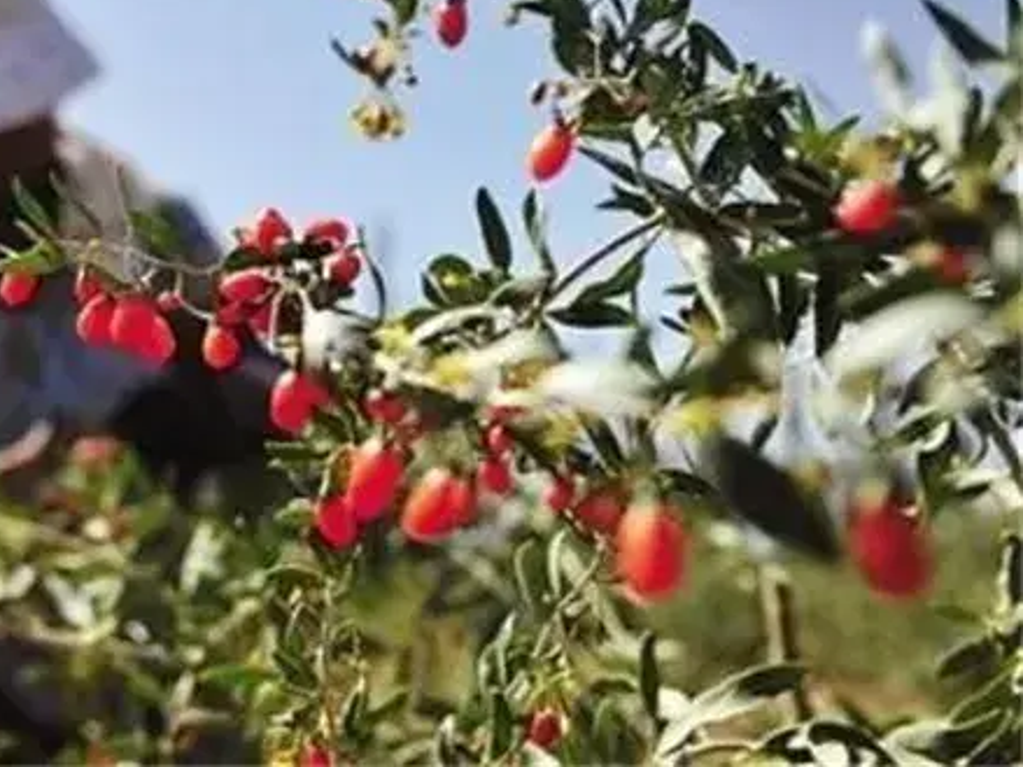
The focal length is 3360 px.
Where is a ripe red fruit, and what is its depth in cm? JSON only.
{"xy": [889, 549], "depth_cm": 56.5}
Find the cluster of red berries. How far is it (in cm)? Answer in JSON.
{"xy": [231, 301], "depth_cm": 73.2}
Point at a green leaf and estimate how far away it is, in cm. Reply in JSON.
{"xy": [728, 702], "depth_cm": 73.4}
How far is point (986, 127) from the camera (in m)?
0.62
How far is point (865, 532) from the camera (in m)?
0.56
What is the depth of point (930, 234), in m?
0.59
